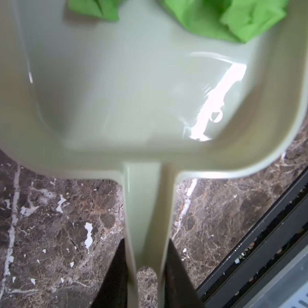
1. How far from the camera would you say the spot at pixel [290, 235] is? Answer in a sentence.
I'd estimate 0.191 metres.
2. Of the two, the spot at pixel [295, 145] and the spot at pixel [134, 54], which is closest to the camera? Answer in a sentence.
It's the spot at pixel [134, 54].
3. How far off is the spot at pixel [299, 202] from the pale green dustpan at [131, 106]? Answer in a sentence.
My estimate is 0.196 metres.
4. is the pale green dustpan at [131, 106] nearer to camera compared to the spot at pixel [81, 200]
yes
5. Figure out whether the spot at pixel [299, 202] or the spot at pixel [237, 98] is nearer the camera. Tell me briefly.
The spot at pixel [237, 98].
